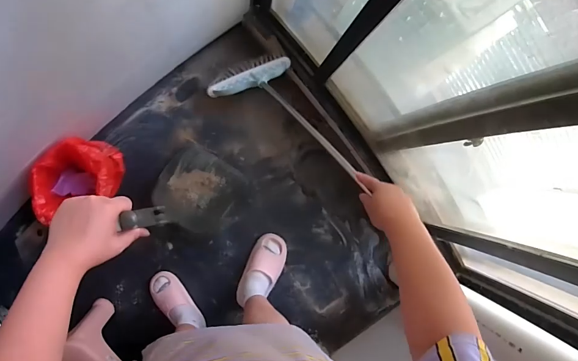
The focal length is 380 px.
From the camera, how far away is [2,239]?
1.183 m

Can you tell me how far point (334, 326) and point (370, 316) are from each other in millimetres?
153

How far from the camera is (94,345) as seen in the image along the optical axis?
99.8 centimetres

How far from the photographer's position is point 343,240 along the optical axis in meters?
1.372

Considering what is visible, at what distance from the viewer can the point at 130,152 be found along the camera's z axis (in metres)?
1.323

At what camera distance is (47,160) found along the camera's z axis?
958 mm

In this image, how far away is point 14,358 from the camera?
0.254 metres

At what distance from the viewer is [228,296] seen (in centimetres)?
130.4

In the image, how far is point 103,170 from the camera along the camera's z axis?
0.993m

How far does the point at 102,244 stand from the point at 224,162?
2.890ft

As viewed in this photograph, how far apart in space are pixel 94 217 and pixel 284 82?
3.158 ft

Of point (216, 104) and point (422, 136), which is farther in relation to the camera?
point (216, 104)

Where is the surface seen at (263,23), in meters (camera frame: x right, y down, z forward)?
(-0.068, -0.520, 1.174)

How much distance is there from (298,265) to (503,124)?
95.9cm

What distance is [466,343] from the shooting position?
0.344 metres

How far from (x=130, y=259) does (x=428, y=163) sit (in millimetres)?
1100

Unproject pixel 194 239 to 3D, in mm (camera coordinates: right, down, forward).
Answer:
(-336, 210, 1311)

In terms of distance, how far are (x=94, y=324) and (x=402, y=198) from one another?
1083 millimetres

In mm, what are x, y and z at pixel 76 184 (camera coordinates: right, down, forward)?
(-709, 0, 1128)

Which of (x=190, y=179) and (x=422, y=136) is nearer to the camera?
(x=422, y=136)
